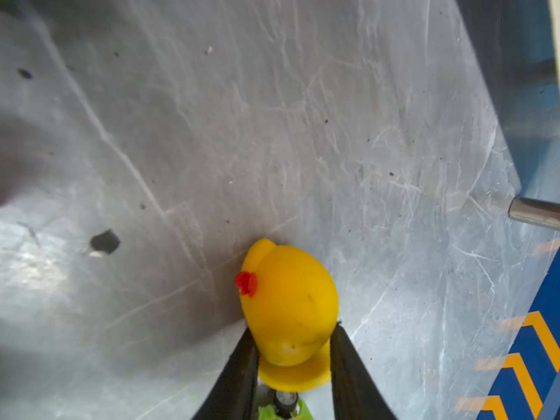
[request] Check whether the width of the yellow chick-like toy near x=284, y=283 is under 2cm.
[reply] no
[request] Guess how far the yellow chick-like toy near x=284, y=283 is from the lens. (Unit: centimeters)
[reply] approximately 8.4cm
